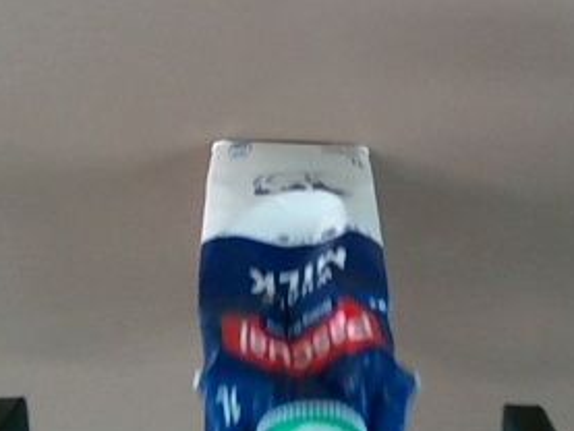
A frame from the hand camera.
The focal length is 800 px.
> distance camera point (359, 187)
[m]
Estimated at 0.326m.
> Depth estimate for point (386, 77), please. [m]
It's 0.370m away.
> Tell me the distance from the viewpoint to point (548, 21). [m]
Its depth is about 0.358m.
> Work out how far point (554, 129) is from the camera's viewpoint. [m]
It's about 0.379m away.
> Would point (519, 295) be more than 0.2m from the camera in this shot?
yes
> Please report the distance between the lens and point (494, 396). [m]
Its depth is about 0.442m.
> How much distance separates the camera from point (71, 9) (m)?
Around 0.360m.
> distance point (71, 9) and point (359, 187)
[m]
My estimate is 0.155m.
